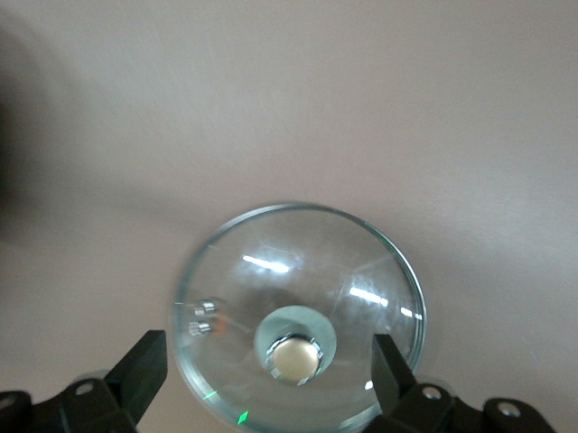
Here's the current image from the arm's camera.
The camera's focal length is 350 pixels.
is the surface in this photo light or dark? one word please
light

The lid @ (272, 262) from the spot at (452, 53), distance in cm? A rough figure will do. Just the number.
24

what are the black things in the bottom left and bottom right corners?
the gripper's fingers

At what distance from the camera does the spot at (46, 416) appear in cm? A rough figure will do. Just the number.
10

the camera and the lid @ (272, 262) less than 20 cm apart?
No.

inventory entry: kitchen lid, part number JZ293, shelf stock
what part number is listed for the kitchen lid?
JZ293

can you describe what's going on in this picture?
a round, clear glass lid with a knob in the middle sits on a plain, pale surface, with bright reflections on the glass. two black gripper fingers with screws reach in from the bottom corners, and there's a dark shadow at the left edge.

